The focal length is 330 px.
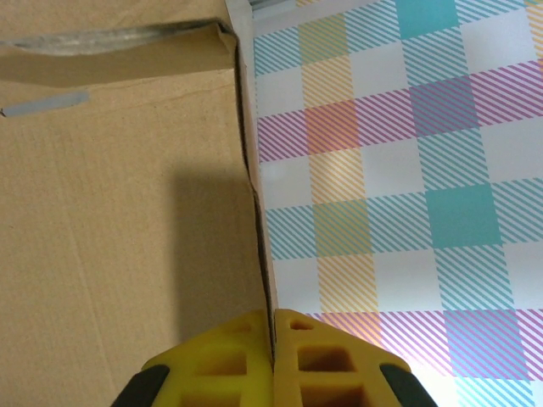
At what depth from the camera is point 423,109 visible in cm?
53.3

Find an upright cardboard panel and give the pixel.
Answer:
(120, 195)

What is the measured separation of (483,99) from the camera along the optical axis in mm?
507

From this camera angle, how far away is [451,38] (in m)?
0.54

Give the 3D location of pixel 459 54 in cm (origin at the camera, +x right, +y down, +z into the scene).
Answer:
(30.8, -24.1, 53.0)

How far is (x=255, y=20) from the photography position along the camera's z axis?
66.3cm

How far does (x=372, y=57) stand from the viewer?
576 mm

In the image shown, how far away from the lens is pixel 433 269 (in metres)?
0.49

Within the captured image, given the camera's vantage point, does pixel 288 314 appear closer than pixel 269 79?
Yes

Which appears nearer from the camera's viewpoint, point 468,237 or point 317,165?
point 468,237

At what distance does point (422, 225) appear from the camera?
1.653ft

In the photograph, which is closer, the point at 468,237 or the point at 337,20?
the point at 468,237

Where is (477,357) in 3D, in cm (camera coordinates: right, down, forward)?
(28.7, 21.0, 45.2)

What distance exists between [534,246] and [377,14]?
0.45 m

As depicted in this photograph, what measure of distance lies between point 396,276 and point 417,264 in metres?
0.04

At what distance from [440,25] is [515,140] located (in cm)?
22.6

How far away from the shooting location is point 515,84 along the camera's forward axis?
0.50 metres
